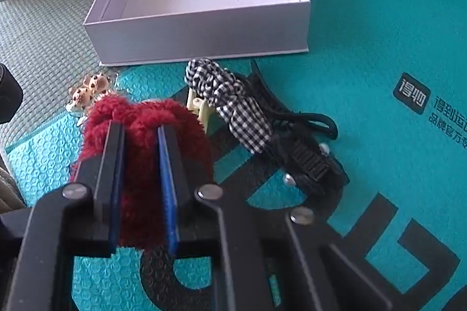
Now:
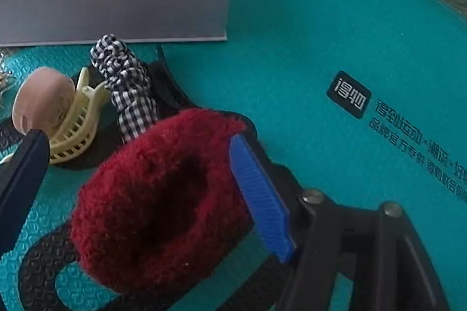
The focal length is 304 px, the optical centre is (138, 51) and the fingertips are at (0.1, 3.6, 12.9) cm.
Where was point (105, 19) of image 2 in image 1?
[202, 39]
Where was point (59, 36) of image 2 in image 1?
[162, 55]
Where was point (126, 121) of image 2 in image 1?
[235, 128]
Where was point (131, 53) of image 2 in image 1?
[226, 71]
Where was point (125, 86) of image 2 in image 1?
[224, 101]
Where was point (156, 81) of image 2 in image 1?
[255, 91]
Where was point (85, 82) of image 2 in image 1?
[193, 96]
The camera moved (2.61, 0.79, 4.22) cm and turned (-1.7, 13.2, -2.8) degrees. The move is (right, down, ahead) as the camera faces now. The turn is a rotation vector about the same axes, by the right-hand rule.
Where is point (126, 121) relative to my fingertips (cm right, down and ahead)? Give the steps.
Same point in image 1: (235, 128)
Lens distortion: too large to triangulate
Estimated depth ≈ 19.1 cm
Right of the camera = (x − centre x) × depth ÷ focal length = (126 − 138) × 19.1 ÷ 304 = -0.8 cm
Down from the camera = (y − centre y) × depth ÷ focal length = (121 − 51) × 19.1 ÷ 304 = 4.4 cm
Offset = (right, down, depth) − fingertips = (-0.8, 4.4, 19.1) − (0.1, 3.6, 12.9) = (-0.9, 0.8, 6.2) cm
Between the fingers? no
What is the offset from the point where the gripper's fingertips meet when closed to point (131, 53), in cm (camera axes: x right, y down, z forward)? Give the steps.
Same point in image 1: (226, 71)
Lens distortion: too large to triangulate
Estimated depth ≈ 21.8 cm
Right of the camera = (x − centre x) × depth ÷ focal length = (131 − 138) × 21.8 ÷ 304 = -0.5 cm
Down from the camera = (y − centre y) × depth ÷ focal length = (53 − 51) × 21.8 ÷ 304 = 0.1 cm
Offset = (right, down, depth) − fingertips = (-0.5, 0.1, 21.8) − (0.1, 3.6, 12.9) = (-0.6, -3.5, 8.9) cm
Between the fingers? no
